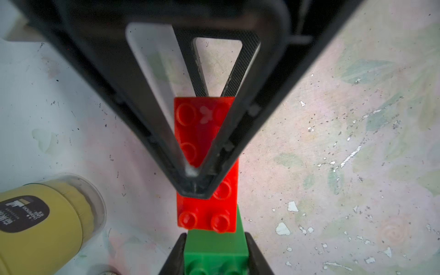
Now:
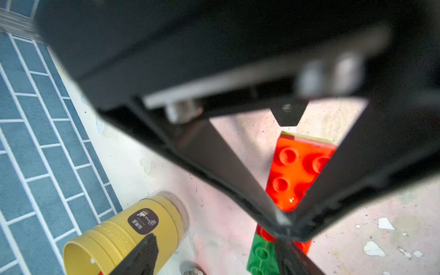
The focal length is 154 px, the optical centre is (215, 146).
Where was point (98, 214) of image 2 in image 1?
out of view
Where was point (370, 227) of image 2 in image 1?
[282, 210]
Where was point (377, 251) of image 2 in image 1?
[285, 231]
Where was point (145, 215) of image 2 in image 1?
[24, 205]
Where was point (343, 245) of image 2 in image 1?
[263, 228]
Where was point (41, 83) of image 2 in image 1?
out of view
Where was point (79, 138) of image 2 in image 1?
out of view
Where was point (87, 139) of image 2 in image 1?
out of view
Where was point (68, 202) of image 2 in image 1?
out of view
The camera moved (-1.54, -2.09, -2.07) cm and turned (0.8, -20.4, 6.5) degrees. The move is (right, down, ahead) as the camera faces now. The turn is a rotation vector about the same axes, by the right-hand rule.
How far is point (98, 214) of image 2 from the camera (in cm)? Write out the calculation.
In image 1: out of view, so can't triangulate
Depth ≈ 37.4 cm
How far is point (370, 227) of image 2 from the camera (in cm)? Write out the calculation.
In image 1: (282, 210)
Lens distortion: small, but non-square pixels can throw off triangulation
Depth ≈ 19.0 cm
